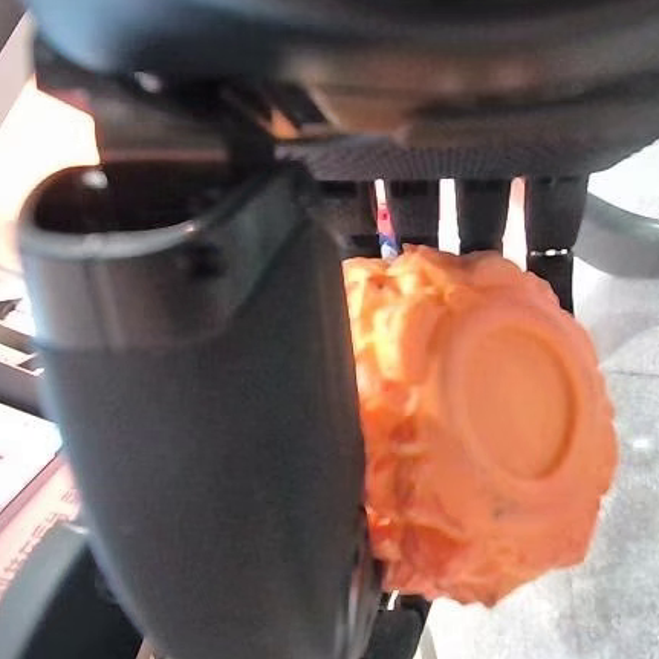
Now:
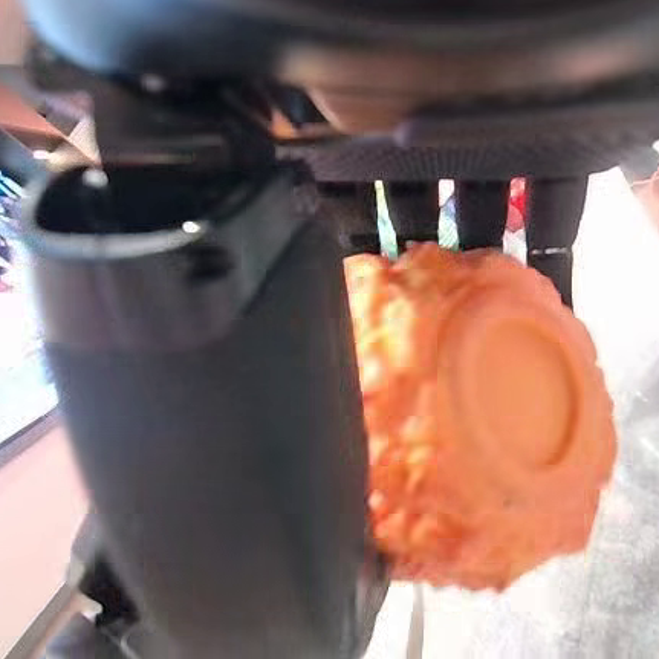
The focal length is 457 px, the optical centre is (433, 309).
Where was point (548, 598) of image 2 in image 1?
[534, 588]
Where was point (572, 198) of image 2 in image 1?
on the gripper
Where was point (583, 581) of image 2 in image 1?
hidden
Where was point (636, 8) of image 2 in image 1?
on the gripper
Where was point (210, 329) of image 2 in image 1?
on the gripper
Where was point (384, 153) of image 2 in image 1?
on the gripper
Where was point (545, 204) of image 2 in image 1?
on the gripper
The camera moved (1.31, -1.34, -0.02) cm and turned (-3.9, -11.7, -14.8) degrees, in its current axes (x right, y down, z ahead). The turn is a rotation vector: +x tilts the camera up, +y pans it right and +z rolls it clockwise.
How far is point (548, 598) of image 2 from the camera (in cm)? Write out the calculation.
In image 1: (534, 588)
Lens distortion: small
With the camera's turn undone = (534, 588) rotated by (3.9, 11.7, 14.8) degrees = (556, 588)
Parallax in y = 588 - 598 = -10 px
Pixels from centre = 588 - 309 = 279 px
Depth = (focal length × move down - pixels from centre × move ahead) / parallax = (457 × (-1.34) - 279 × (-0.02)) / (-10) = (-612.38 - (-5.58)) / (-10) = -606.8 / (-10) = 60.7 cm
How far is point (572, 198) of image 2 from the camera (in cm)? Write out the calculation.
In image 1: it moves with the camera, so can't triangulate
Depth ≈ 11.7 cm
